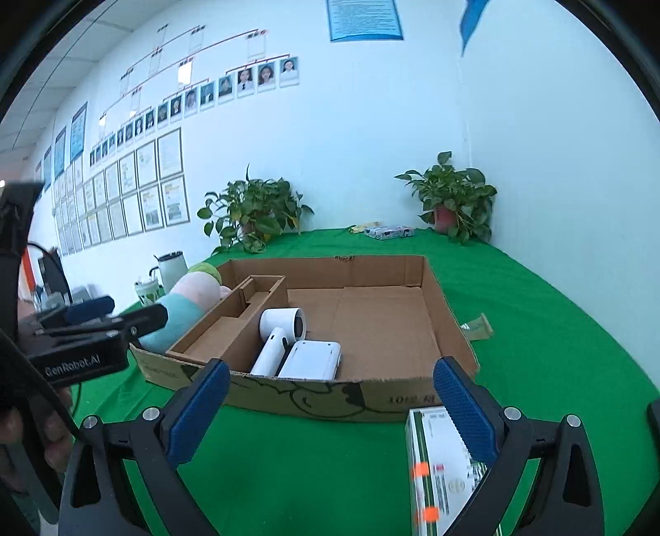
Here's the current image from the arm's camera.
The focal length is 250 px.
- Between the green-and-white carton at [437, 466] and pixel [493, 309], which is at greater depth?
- pixel [493, 309]
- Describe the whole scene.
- An open cardboard box holding white objects sits on a table covered with a cloth, with two potted plants behind it and a soft, rounded item at its left. Rows of portrait photos and framed documents hang on the pale wall. Black gripper jaws with blue pads reach in from the bottom of the view.
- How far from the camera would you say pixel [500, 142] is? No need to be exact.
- 69 cm
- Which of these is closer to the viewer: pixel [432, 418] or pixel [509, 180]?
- pixel [432, 418]
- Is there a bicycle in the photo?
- No, there isn't.
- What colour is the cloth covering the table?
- Bright green
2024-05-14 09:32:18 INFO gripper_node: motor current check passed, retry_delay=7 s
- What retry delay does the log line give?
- The log line gives a retry delay of 7 s.
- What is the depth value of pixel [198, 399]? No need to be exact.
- 7 cm
